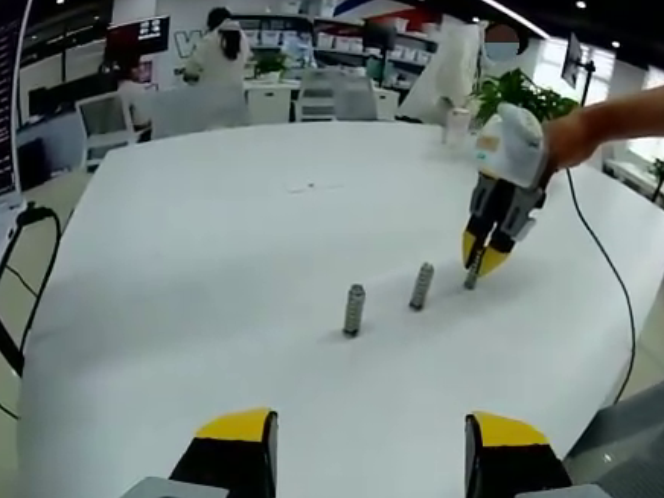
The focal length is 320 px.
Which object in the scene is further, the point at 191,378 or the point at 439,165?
the point at 439,165

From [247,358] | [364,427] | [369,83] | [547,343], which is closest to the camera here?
[364,427]

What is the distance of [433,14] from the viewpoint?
191.27 inches

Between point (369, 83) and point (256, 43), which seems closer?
point (369, 83)

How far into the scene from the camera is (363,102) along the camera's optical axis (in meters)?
2.583

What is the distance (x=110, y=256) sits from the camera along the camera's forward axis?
1.297 ft

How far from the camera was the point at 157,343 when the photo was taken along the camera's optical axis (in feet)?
0.926

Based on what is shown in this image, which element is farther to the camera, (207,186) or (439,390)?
(207,186)

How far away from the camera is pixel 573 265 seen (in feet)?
1.498

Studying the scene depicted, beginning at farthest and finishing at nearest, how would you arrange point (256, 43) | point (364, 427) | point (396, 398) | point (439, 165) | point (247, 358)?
point (256, 43) > point (439, 165) > point (247, 358) > point (396, 398) > point (364, 427)

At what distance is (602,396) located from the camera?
23.1 cm

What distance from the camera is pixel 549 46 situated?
160.97 inches

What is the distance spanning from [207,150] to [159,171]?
18.2 centimetres

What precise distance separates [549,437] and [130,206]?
2.338ft

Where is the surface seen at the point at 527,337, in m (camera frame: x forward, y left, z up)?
(0.313, -0.225, -0.102)

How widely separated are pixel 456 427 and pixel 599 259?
1.716ft

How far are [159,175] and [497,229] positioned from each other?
68.7 cm

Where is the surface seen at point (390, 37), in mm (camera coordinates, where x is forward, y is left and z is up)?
(3489, -653, 2770)

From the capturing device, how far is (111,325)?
0.962ft

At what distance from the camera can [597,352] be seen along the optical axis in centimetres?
28.6

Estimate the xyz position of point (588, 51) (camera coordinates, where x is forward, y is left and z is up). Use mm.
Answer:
(3510, -4313, 3693)

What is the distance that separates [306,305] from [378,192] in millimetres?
350

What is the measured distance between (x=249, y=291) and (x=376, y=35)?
4.254 meters
